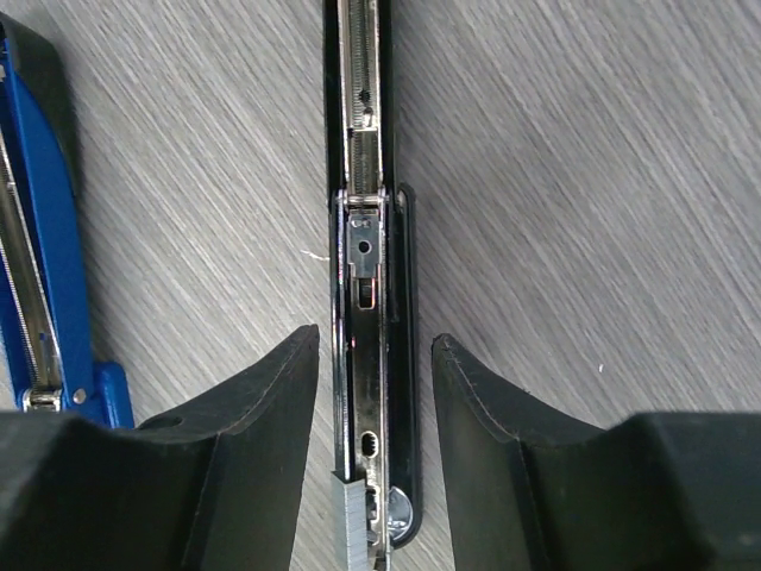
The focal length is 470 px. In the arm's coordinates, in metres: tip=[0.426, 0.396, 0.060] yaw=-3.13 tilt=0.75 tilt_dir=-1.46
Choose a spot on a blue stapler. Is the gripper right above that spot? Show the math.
Blue stapler: at (56, 377)
Going straight down, the gripper lands at: (376, 334)
Offset right in the image ≈ -0.128 m
Offset up in the image ≈ -0.023 m
Image right, in the arm's axes = (cos(yaw), sin(yaw)) = (cos(-3.13), sin(-3.13)) = (-1.000, -0.012)
Image up, in the arm's axes = (-sin(yaw), cos(yaw)) = (0.012, -1.000)
Move = offset right · image right + offset up · image up = -0.128 · (-1.000, -0.012) + (-0.023) · (0.012, -1.000) = (0.128, 0.025) m
Goal = tip + move = (0.426, 0.396) + (0.128, 0.025) = (0.554, 0.421) m
Length of the move = √(0.128² + 0.025²) = 0.130 m
Lined up (within 0.02 m)? 0.130 ≥ 0.02, so no
